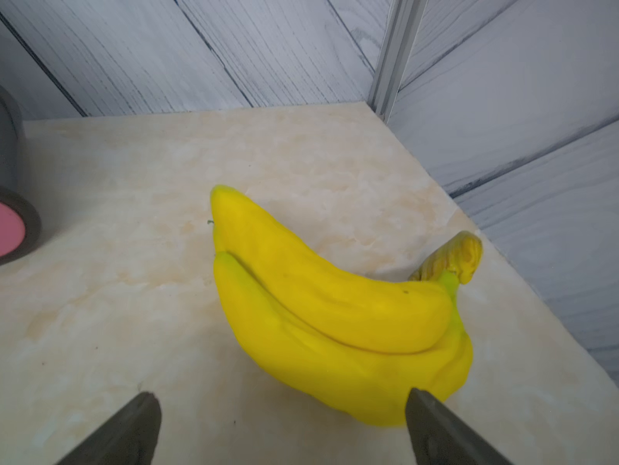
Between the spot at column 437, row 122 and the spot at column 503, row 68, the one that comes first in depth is the spot at column 503, row 68.
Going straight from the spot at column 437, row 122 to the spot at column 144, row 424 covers 40.2cm.
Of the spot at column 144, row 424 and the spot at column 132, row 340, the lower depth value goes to the spot at column 144, row 424.
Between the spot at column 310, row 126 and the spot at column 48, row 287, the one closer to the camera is the spot at column 48, row 287.
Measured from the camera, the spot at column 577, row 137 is 24.3cm away.
